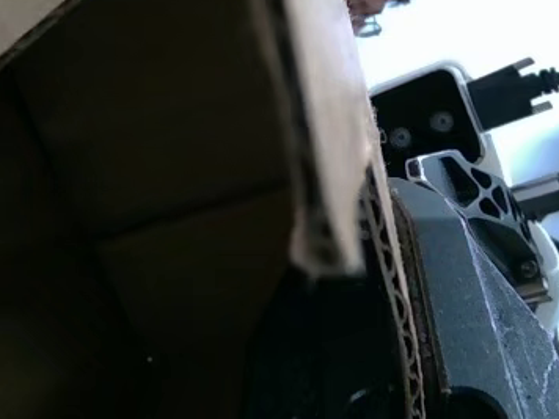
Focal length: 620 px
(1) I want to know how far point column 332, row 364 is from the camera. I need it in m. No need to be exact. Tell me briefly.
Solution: The distance from the camera to point column 332, row 364 is 0.06 m.
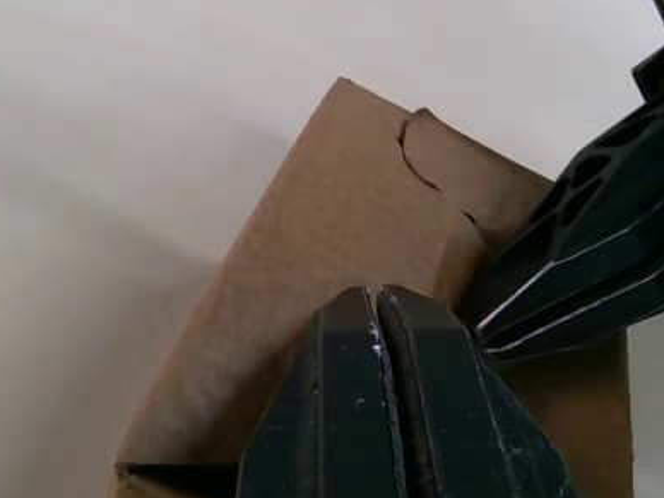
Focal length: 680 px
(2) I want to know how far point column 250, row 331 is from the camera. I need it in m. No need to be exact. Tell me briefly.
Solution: The distance from the camera to point column 250, row 331 is 0.09 m.
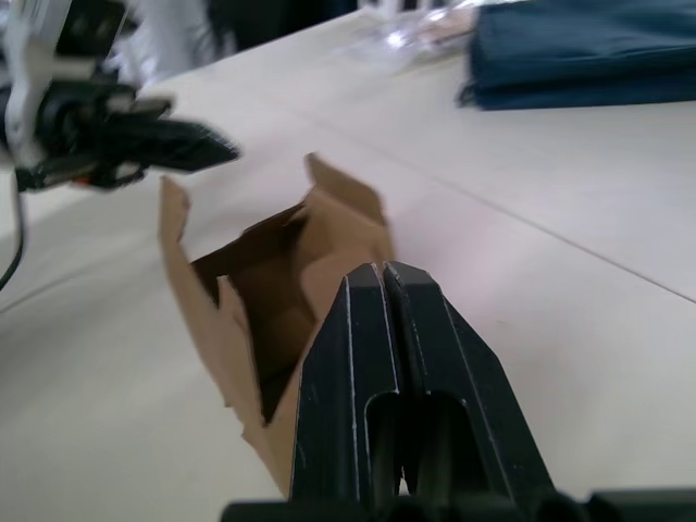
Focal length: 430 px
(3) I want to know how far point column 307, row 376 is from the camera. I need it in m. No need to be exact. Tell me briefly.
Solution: The distance from the camera to point column 307, row 376 is 0.06 m.
